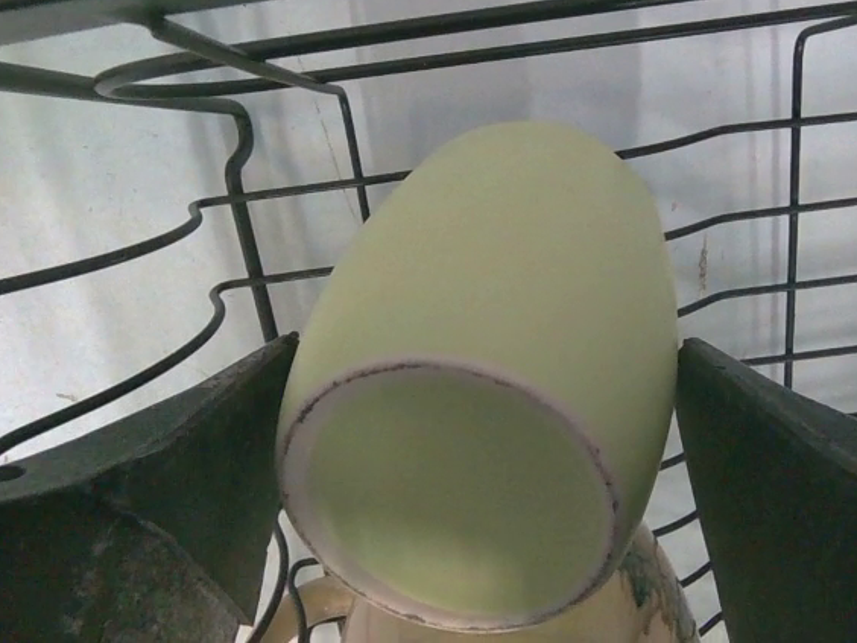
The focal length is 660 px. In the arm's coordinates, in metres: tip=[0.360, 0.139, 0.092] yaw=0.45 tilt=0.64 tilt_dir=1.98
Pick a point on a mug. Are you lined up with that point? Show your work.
Mug: at (477, 395)
Where the gripper would land if it went straight down: (487, 352)
Error right in the picture: about -0.002 m
Error up in the picture: about 0.011 m (measured in the arm's xy plane; from this camera angle, the point appears below the landing spot)
Picture right, in the arm's axes = (cos(yaw), sin(yaw)) = (cos(0.45), sin(0.45)) = (0.900, 0.435)
Picture up, in the arm's axes = (-sin(yaw), cos(yaw)) = (-0.435, 0.900)
Move = error right * picture right + error up * picture up = -0.002 * (0.900, 0.435) + 0.011 * (-0.435, 0.900) = (-0.007, 0.009) m
New position = tip + move = (0.360, 0.139) + (-0.007, 0.009) = (0.353, 0.148) m
Length of the move = sqrt((-0.007)^2 + 0.009^2) = 0.011 m
Lined up (within 0.02 m)? 0.011 < 0.02, so yes
